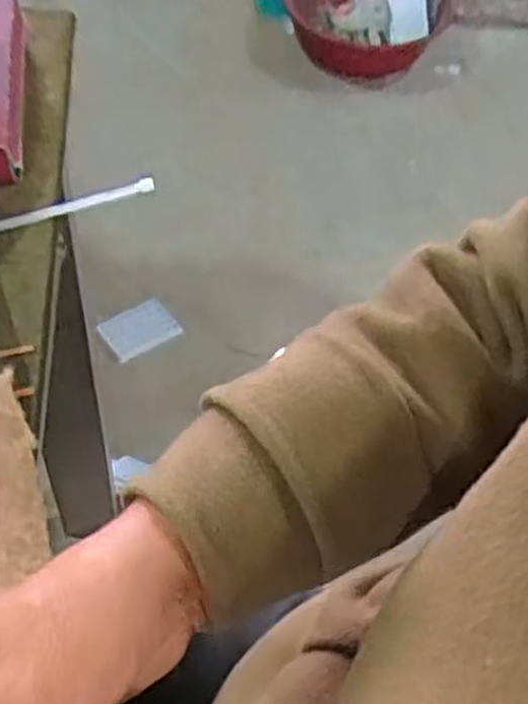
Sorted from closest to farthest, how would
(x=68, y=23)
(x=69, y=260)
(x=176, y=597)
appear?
(x=176, y=597) → (x=68, y=23) → (x=69, y=260)

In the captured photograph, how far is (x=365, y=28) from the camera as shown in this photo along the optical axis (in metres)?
1.818

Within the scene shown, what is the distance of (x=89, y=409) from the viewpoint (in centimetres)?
88.5

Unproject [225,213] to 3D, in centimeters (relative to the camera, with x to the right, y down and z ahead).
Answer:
(-7.2, -23.8, 154.1)

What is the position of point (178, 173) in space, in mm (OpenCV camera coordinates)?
(-154, -302, 1511)

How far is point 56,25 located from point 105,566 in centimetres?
52.0

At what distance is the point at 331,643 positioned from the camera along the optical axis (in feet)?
1.295

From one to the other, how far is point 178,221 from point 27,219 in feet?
3.231

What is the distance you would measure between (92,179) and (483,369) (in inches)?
47.88

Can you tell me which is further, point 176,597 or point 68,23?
point 68,23

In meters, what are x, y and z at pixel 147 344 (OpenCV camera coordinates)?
(-0.192, -0.006, 1.348)

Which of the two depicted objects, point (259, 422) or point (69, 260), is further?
point (69, 260)

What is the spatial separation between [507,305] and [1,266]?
1.003 feet

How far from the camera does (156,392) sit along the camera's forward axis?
133.1 cm

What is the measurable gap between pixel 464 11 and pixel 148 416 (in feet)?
3.631

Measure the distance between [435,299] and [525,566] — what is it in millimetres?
142

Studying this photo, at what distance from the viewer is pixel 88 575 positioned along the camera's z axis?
0.243 m

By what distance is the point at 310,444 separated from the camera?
11.04 inches

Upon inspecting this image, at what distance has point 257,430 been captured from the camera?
0.925ft

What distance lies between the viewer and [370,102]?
1773 mm

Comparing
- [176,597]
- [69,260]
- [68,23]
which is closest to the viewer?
[176,597]

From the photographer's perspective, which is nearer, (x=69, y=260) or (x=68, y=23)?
(x=68, y=23)

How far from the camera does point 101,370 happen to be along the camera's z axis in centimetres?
131.8
